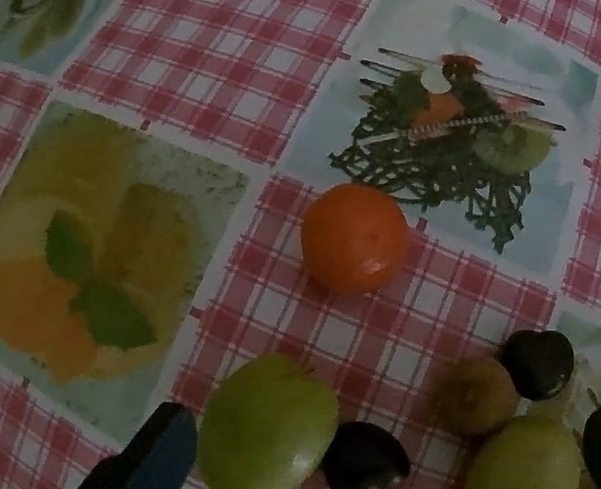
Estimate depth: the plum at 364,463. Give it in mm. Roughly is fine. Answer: ~140 millimetres
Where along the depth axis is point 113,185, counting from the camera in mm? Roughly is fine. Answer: ~191 millimetres
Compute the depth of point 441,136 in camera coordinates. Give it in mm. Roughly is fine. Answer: ~188 millimetres
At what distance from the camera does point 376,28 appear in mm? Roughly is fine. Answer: ~204 millimetres
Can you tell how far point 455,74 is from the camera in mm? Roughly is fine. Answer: ~196 millimetres
